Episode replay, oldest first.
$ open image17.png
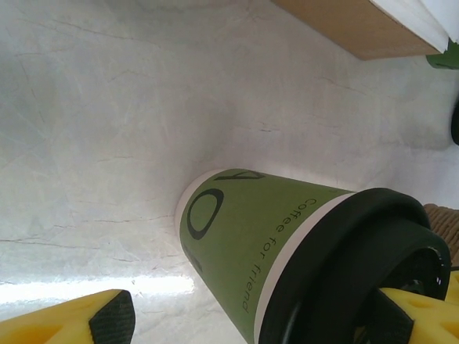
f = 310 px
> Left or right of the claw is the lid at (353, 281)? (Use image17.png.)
Right.
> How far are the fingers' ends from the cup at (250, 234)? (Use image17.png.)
0.027 m.
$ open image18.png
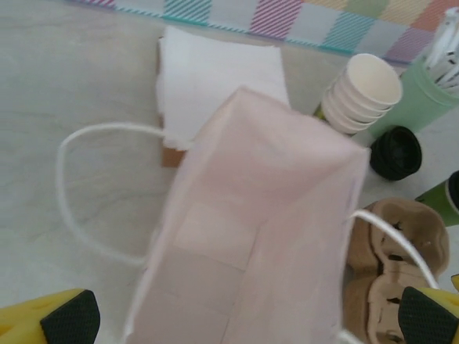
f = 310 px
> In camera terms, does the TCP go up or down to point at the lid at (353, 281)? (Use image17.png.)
Up.
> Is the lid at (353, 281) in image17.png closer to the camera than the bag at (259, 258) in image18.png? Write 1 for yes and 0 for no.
1
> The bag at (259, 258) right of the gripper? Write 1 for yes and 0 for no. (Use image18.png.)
1
